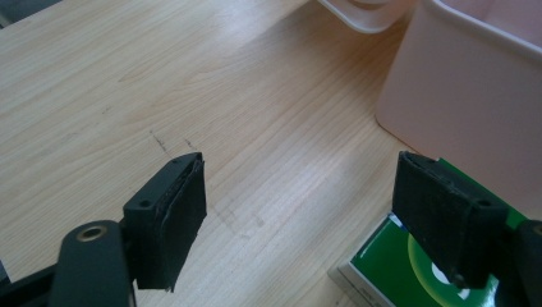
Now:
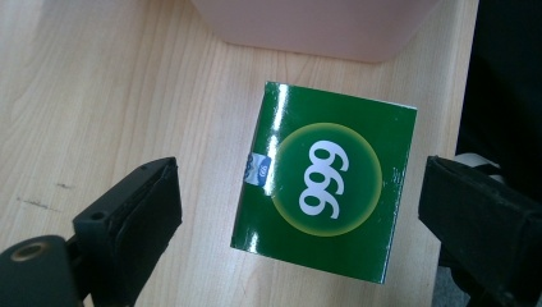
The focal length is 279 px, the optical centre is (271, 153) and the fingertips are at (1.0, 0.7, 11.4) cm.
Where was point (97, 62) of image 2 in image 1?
[274, 82]
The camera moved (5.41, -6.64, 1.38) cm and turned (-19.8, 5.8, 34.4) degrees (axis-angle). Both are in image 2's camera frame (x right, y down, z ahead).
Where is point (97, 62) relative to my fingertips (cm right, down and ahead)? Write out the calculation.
In image 1: (274, 82)
Lens distortion: small
With the camera's turn undone = (274, 82) rotated by (19.8, -5.8, -34.4) degrees = (166, -8)
Shift in y = -8 − 62 = -70 px
Pixels from centre = -8 − 153 = -161 px
Depth = (focal length × move down − pixels from centre × move ahead) / shift = (279 × (-6.64) − (-161) × 1.38) / (-70) = (-1852.56 − (-222.18)) / (-70) = -1630.38 / (-70) = 23.3 cm
Right of the camera ≈ -14.7 cm
Down from the camera ≈ -7.8 cm
Offset = (right, down, depth) − fingertips = (-14.7, -7.8, 23.3) − (1.0, 0.7, 11.4) = (-15.7, -8.5, 11.9) cm
Would the fingertips close on that exact spot? no
